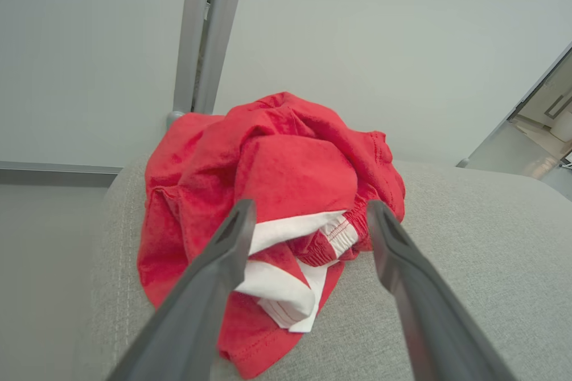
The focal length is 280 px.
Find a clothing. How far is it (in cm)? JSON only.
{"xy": [278, 174], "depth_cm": 15.5}
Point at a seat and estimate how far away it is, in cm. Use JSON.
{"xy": [506, 277], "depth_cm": 33.4}
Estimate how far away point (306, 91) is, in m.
0.63
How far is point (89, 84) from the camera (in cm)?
47.1
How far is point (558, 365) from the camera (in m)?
0.26
